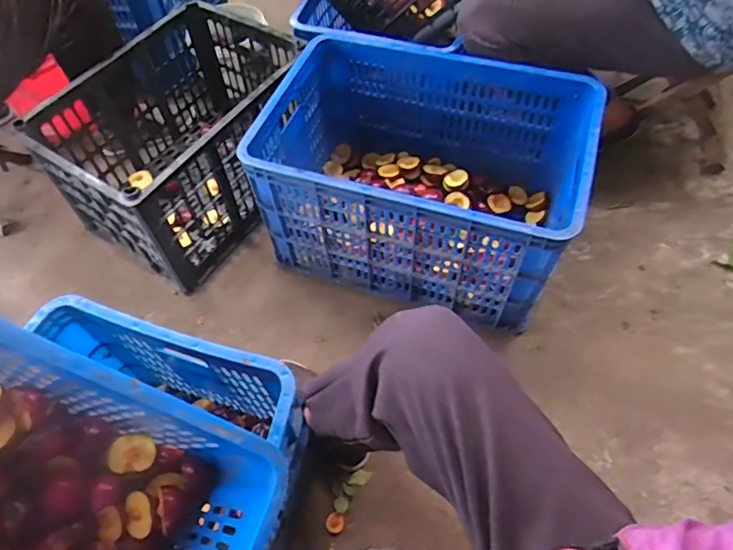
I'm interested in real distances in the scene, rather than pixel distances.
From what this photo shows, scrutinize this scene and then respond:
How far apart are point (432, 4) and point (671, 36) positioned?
489 mm

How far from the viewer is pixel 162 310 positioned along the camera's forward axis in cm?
111.0

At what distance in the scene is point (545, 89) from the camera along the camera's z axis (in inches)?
35.30

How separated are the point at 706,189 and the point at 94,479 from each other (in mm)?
1236

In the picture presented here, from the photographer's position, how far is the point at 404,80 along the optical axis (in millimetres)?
992

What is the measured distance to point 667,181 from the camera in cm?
112.6

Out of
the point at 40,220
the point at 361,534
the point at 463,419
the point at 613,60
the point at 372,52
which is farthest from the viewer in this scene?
the point at 40,220

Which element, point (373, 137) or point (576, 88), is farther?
point (373, 137)

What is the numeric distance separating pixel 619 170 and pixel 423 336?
0.88 m

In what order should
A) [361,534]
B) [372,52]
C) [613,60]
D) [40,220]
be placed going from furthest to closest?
[40,220] > [613,60] > [372,52] > [361,534]

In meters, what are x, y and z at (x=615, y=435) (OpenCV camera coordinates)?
(0.409, 0.265, 0.842)

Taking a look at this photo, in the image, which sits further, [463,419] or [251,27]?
[251,27]

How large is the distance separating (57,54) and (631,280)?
124.3 cm

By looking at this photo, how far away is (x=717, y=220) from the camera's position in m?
1.06

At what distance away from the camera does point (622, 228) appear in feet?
3.47

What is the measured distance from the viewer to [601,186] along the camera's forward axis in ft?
3.71

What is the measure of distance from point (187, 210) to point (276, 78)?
0.984 ft

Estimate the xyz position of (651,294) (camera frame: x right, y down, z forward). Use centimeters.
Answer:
(54.4, 3.8, 98.1)

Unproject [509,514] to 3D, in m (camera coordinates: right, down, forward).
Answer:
(0.119, 0.200, 0.423)

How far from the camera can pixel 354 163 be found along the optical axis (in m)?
1.22

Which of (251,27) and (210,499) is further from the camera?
(251,27)

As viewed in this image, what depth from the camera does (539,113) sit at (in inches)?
37.46

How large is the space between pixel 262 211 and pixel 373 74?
36.3 centimetres
